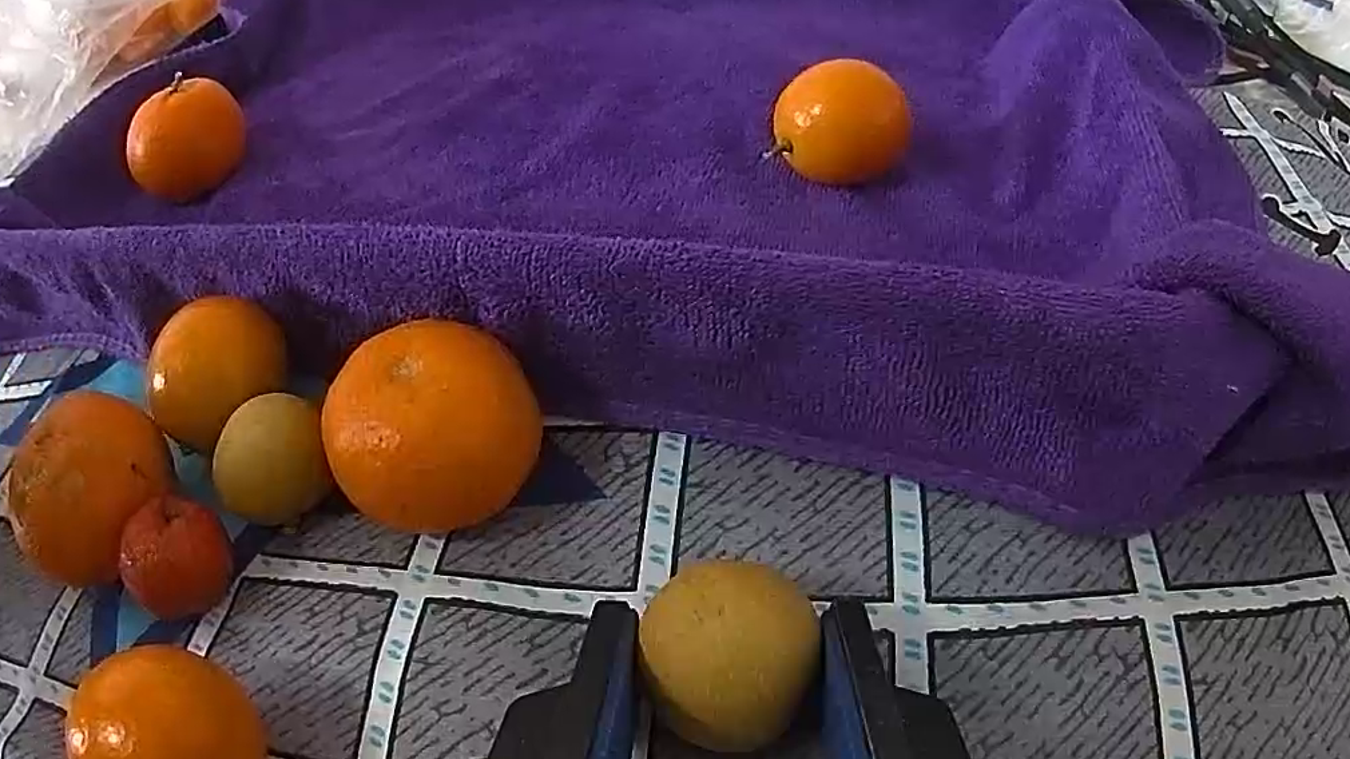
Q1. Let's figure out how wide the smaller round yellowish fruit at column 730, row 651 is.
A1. Around 1.0 inches.

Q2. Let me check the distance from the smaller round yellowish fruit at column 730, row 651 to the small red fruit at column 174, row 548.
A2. Around 4.0 inches.

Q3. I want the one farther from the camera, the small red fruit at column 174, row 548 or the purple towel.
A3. The purple towel.

